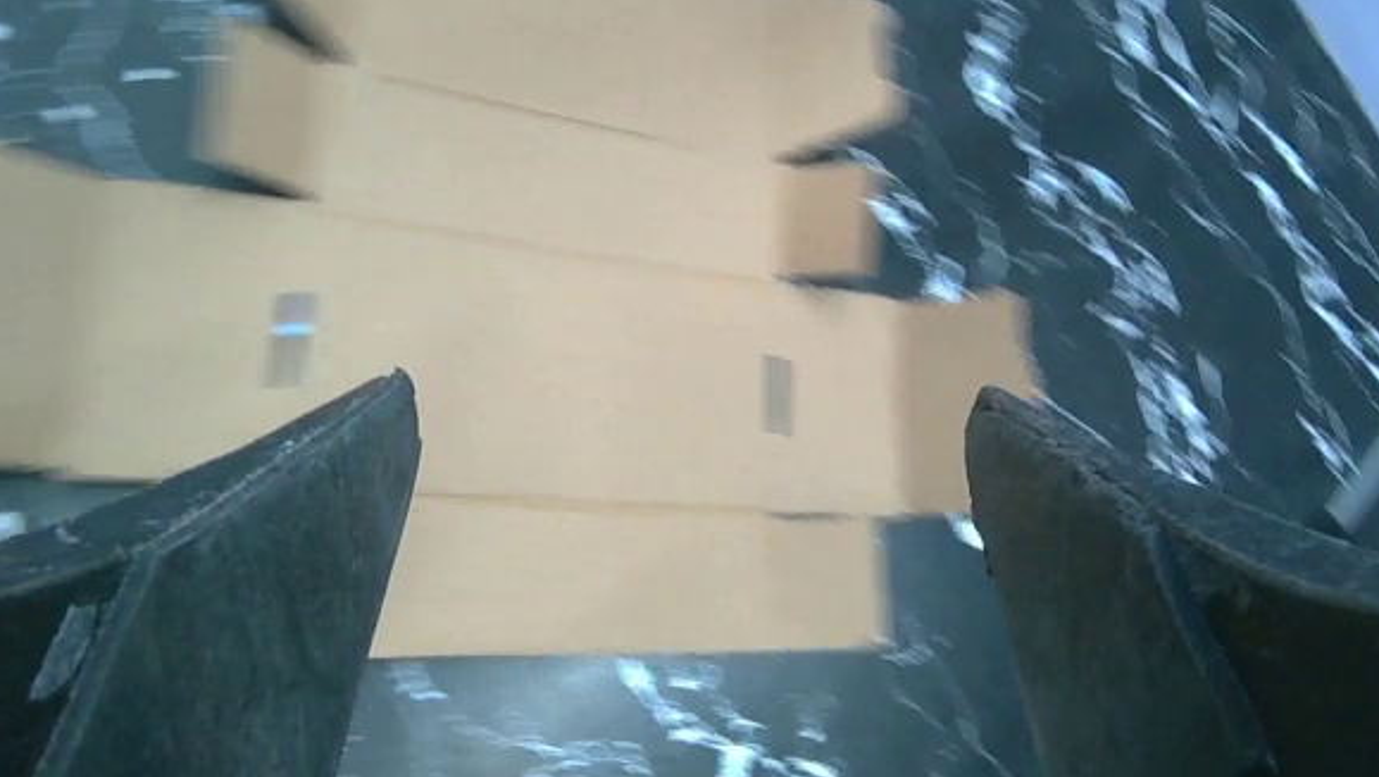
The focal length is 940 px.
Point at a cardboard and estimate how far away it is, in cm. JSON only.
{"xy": [203, 318], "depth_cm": 29.5}
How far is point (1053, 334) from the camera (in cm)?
42.0
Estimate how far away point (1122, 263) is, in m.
0.445
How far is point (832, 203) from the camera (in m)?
0.391
